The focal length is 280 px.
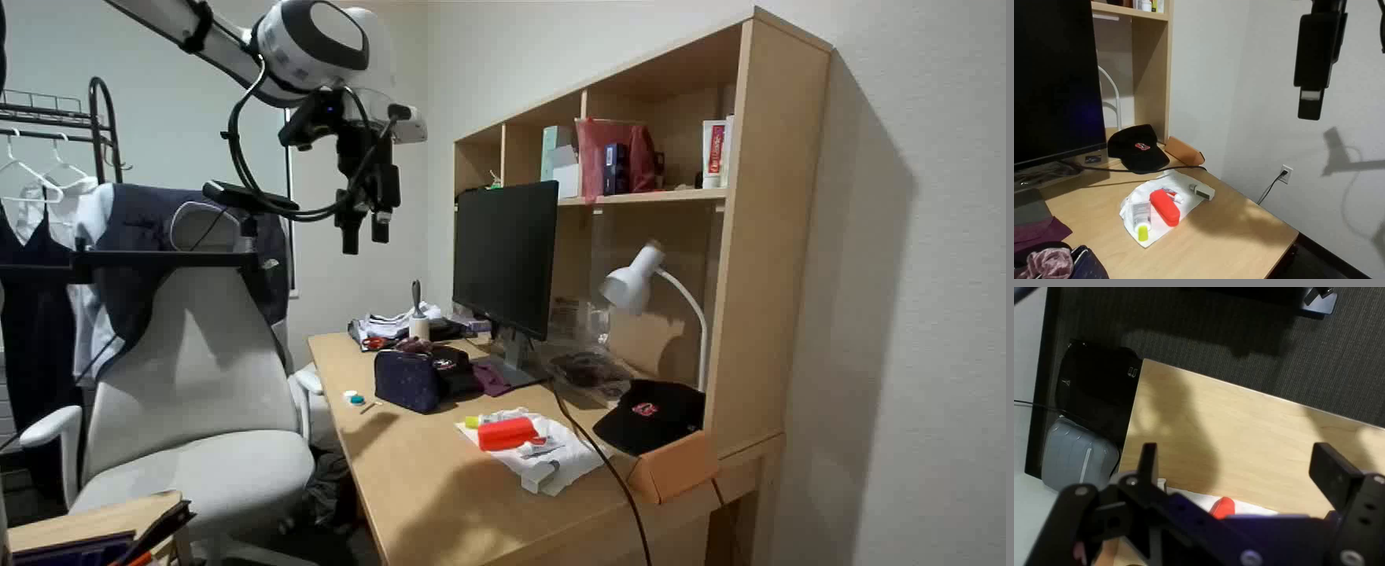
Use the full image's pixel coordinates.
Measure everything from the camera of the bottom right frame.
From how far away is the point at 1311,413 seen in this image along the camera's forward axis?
0.511 metres

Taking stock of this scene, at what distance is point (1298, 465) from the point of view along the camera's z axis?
21.00 inches

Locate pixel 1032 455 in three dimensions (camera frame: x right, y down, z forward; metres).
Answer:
(-0.877, 0.156, 1.446)

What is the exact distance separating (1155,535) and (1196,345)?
1228 millimetres

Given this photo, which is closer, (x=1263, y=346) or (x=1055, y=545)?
(x=1055, y=545)

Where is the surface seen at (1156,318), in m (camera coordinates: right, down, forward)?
(-0.196, -0.483, 1.262)

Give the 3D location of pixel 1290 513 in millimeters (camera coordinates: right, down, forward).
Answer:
(173, 166, 555)

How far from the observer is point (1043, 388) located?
138.6 centimetres

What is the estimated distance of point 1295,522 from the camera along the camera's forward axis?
0.320ft

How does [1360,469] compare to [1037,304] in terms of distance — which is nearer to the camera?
[1360,469]

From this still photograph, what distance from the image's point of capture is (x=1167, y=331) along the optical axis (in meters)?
1.266

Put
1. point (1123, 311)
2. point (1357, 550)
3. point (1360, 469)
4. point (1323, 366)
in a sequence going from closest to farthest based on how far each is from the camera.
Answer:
1. point (1357, 550)
2. point (1360, 469)
3. point (1323, 366)
4. point (1123, 311)

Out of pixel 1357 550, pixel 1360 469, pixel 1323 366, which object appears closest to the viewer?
pixel 1357 550

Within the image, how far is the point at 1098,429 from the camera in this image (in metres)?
1.177

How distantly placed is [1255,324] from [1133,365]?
0.536 m

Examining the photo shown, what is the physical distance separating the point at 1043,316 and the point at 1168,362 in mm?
607

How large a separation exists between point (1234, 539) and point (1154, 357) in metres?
1.292

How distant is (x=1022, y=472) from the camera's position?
4.768 feet

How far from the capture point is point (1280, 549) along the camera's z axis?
8.5 cm

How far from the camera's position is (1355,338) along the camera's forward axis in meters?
1.159

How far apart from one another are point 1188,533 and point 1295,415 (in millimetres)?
471

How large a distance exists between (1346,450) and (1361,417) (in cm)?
81.8
